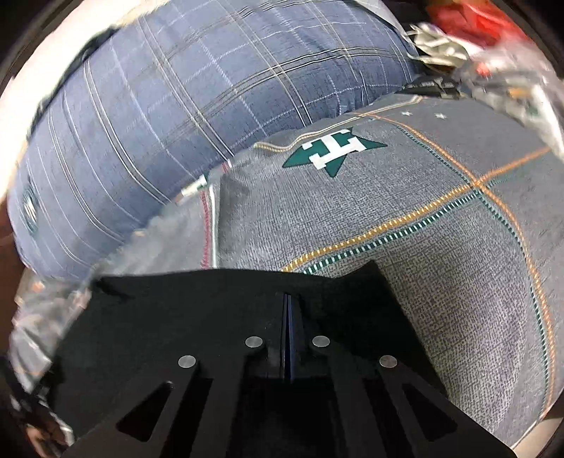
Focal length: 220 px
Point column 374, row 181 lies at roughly 16.6 cm from the camera.
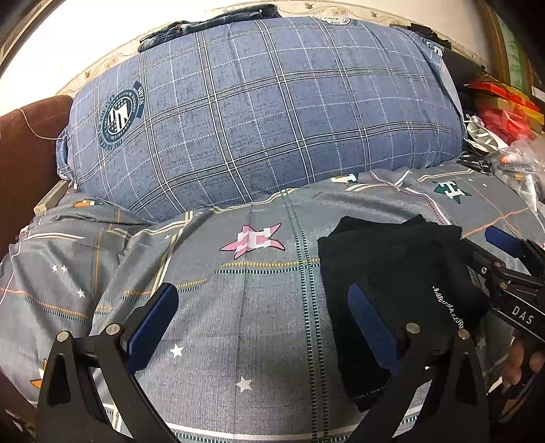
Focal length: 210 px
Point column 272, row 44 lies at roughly 35.5 cm from the camera.
